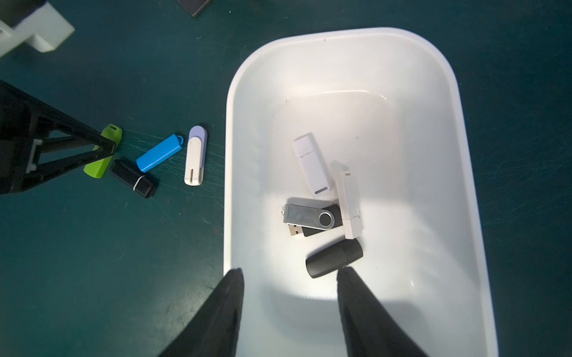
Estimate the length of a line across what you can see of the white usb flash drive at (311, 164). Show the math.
Actual span ≈ 5.9 cm
Edges: (300, 138), (324, 193)
Span in the image = √((324 − 300)² + (193 − 138)²) = 60 px
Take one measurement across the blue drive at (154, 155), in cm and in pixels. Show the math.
Actual span ≈ 5.7 cm
Edges: (138, 167), (182, 137)
Span in the image = √((182 − 138)² + (167 − 137)²) = 53 px
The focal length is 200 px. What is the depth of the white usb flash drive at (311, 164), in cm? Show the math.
Depth = focal length × actual span / span in the image = 200 × 5.9 / 60 = 19.7 cm
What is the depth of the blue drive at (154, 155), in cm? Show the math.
Depth = focal length × actual span / span in the image = 200 × 5.7 / 53 = 21.5 cm
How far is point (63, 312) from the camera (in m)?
0.22
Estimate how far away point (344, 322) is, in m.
0.09
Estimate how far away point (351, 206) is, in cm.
19.2
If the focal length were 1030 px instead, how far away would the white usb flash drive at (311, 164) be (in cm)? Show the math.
Depth = focal length × actual span / span in the image = 1030 × 5.9 / 60 = 101.3 cm
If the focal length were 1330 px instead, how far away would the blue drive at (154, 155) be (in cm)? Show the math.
Depth = focal length × actual span / span in the image = 1330 × 5.7 / 53 = 143.0 cm
